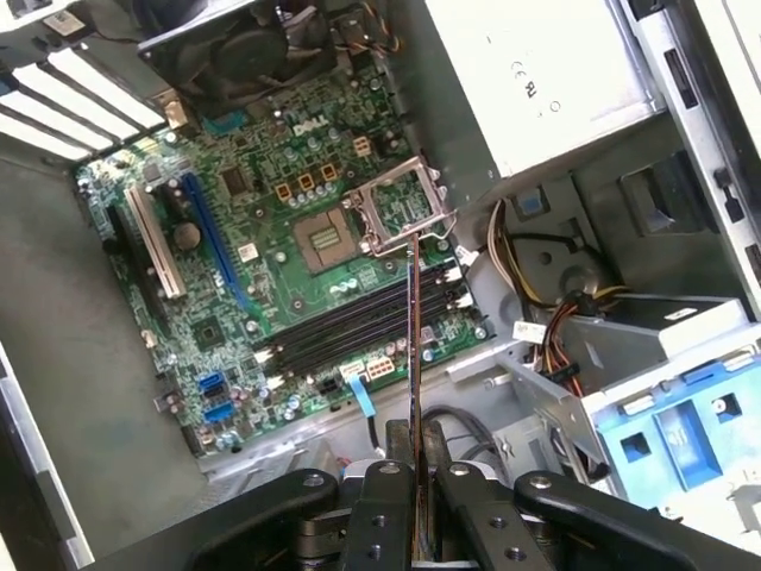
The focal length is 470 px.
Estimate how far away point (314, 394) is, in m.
0.357
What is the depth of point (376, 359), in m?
0.351
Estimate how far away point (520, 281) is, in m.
0.357
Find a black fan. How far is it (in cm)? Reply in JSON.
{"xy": [228, 60], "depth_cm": 25.2}
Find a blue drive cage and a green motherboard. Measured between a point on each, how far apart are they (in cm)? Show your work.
Blue drive cage: at (693, 427), depth ~ 20.6 cm
Green motherboard: at (268, 302), depth ~ 35.6 cm
Difference in the image plane ~ 23.0 cm
Depth difference = 35.6 - 20.6 = 15.0 cm
Total distance = sqrt(difference in the image plane**2 + depth difference**2) = sqrt(23.0**2 + 15.0**2) = 27.5 cm
